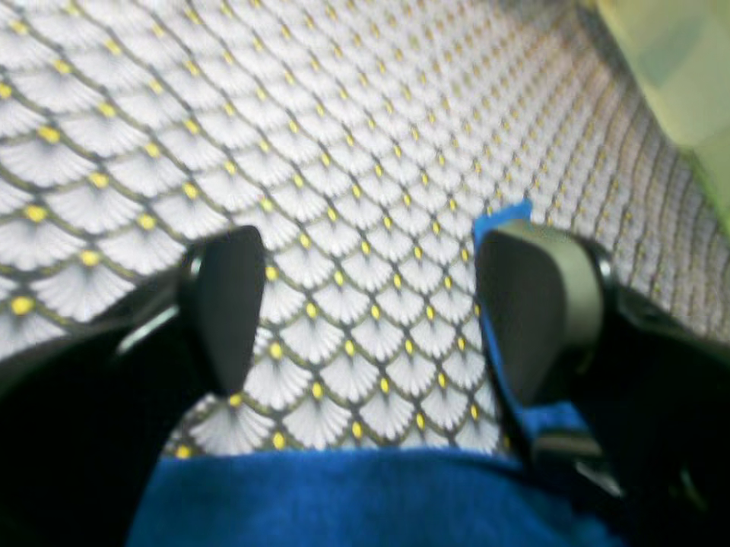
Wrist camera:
Prompt: Straight-line distance, pixel (357, 494) to pixel (170, 100), in millimeters? Number only.
Response: 217

Prompt: Hey, which is nearer the camera, pixel (507, 96) or pixel (52, 212)?
Response: pixel (52, 212)

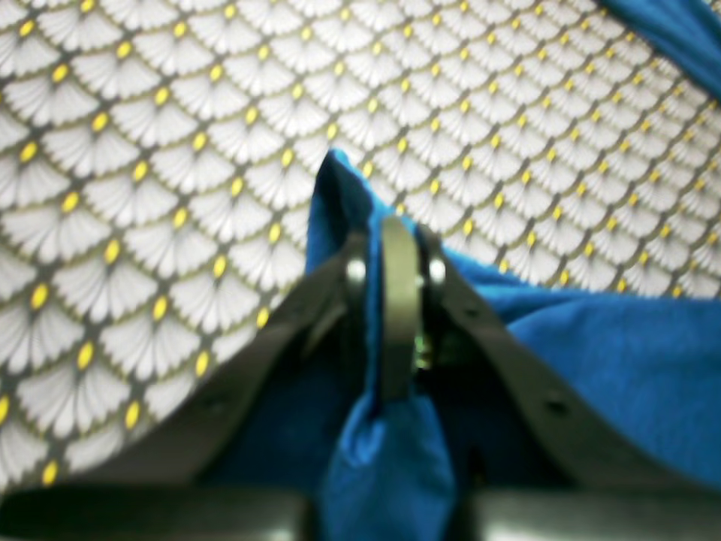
Prompt: Straight-line distance, pixel (630, 264) to pixel (111, 271), in millimeters? Number only.
Response: 257

Prompt: Hey, which is nearer the camera, pixel (508, 265) or pixel (111, 271)?
Response: pixel (111, 271)

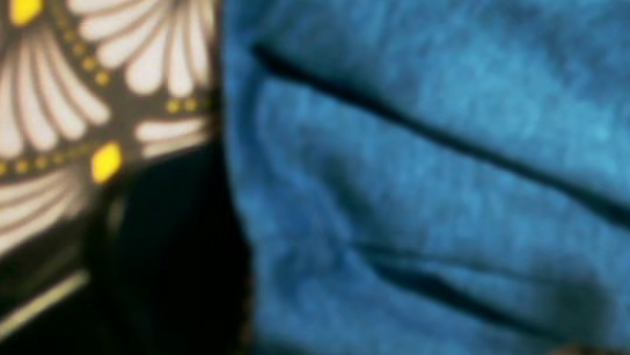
Prompt: Straight-line distance, pixel (212, 138) to pixel (27, 115), in millimeters? Number only.
Response: 28

